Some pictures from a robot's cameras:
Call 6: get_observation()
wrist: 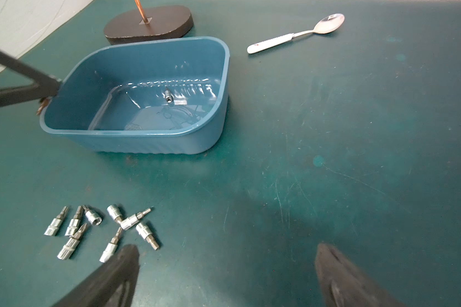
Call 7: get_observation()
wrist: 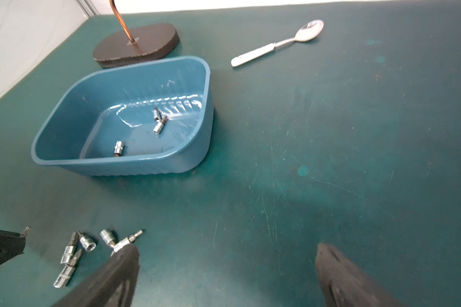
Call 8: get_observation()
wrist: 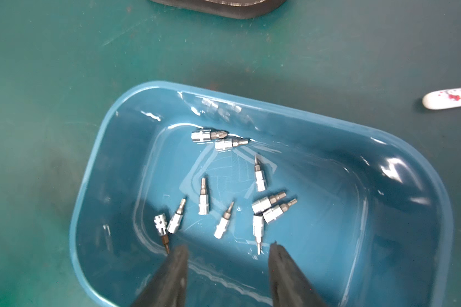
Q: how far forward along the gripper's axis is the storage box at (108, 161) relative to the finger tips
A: 8.4 centimeters.
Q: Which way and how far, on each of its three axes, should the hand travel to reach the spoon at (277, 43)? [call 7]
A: Right by 10.2 centimeters, up by 10.3 centimeters, forward by 35.5 centimeters.
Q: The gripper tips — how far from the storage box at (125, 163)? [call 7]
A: 17.9 centimeters.
